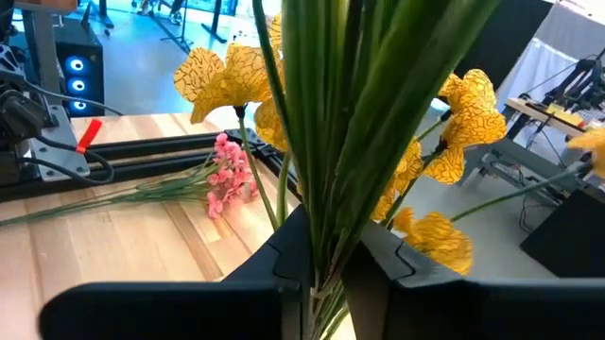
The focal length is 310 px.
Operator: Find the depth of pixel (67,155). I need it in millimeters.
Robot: 402mm
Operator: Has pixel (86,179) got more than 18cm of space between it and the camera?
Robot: yep
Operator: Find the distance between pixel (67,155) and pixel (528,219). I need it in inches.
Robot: 116.9in
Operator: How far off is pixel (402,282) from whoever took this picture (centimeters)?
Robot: 5.7cm
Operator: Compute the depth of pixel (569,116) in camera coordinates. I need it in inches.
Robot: 85.1in
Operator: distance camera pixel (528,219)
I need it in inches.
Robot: 95.4in
